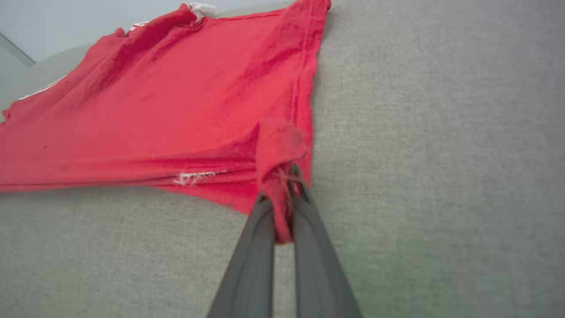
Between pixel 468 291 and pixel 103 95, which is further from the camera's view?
pixel 103 95

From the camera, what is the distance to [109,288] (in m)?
0.131

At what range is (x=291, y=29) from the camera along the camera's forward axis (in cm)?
21.0

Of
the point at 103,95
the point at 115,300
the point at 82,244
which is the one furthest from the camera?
the point at 103,95

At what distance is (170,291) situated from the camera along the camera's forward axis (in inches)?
4.83

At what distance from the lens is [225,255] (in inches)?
4.93

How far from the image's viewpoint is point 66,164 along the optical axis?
0.605 ft

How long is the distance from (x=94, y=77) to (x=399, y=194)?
0.341 m

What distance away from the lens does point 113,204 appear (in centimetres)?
15.8

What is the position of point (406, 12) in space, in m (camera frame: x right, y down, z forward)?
(0.134, -0.156, 0.225)

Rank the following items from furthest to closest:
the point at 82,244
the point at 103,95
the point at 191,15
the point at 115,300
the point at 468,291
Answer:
the point at 191,15, the point at 103,95, the point at 82,244, the point at 115,300, the point at 468,291

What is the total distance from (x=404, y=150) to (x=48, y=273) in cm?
26.1

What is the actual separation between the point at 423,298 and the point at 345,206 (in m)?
0.055

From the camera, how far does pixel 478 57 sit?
16.7 centimetres

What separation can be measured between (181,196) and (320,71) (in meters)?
0.152

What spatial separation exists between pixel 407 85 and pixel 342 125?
63 mm

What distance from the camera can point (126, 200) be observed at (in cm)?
15.7

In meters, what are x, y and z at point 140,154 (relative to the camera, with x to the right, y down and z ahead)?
(-0.114, -0.002, 0.171)

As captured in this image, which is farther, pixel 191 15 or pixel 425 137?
pixel 191 15

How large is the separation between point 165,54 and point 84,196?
19.7cm

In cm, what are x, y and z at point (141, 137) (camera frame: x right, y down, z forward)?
(-12.3, -1.7, 18.6)

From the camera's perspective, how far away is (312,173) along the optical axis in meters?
0.137

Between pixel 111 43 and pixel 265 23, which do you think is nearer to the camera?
pixel 265 23
